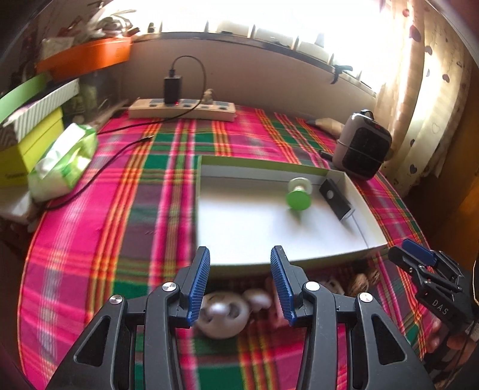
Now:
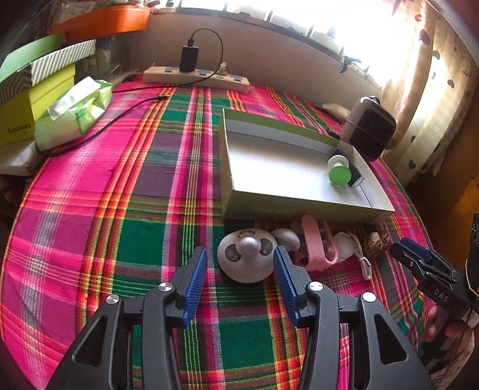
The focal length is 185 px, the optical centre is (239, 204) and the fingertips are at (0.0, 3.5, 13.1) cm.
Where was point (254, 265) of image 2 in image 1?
[225, 326]
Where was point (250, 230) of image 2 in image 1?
[220, 295]
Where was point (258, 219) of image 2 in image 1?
[233, 278]
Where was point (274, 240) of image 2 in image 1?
[243, 302]
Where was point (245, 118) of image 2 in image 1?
[224, 162]
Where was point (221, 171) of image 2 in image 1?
[196, 229]
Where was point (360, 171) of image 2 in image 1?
[351, 202]
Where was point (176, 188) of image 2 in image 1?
[156, 248]
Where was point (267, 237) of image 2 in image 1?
[237, 300]
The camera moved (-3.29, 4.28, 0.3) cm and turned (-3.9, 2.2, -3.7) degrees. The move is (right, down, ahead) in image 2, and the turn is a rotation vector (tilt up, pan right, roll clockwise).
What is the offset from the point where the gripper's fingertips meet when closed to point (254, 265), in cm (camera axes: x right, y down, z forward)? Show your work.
Match in image 1: (225, 326)
Lens distortion: too large to triangulate
Depth: about 12.2 cm
Right of the camera: about 1.1 cm
Down from the camera: about 4.2 cm
From the fingertips = (right, down, depth) - fingertips = (1.1, 4.2, 12.2) - (0.0, 3.5, 13.1) = (1.1, 0.7, -0.9) cm
Between the fingers? yes
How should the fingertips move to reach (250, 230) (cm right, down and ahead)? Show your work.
Match in image 1: (220, 295)
Lens distortion: too large to triangulate
Depth: about 13.6 cm
Right of the camera = (x - centre x) * depth / focal length = (250 - 239) * 13.6 / 185 = 0.8 cm
Down from the camera = (y - centre y) * depth / focal length = (230 - 204) * 13.6 / 185 = 1.9 cm
From the fingertips = (right, down, depth) - fingertips = (0.8, 1.9, 13.6) - (0.0, 3.5, 13.1) = (0.8, -1.6, 0.5) cm
Between the fingers? maybe
